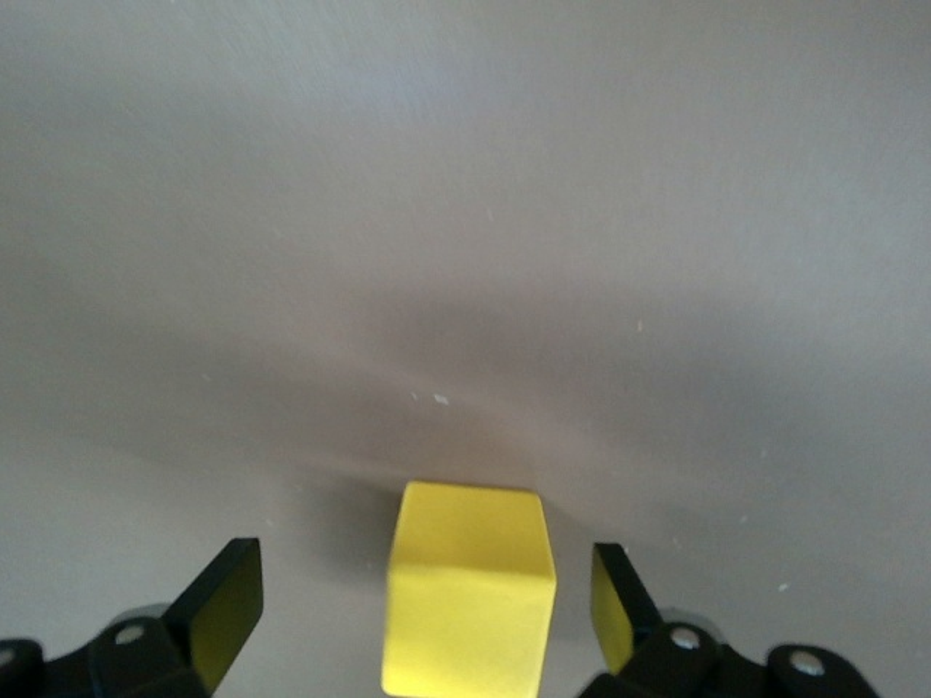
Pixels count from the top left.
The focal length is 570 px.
Which way, and how far, should the hand shift sideways to be centered on the yellow block near (470, 570) (cm)?
Right by 1.1 cm.
Give the vertical distance between the gripper's pointing direction and the yellow block near (470, 570) in the hand-mounted camera view. Use cm.
Down by 0.5 cm.
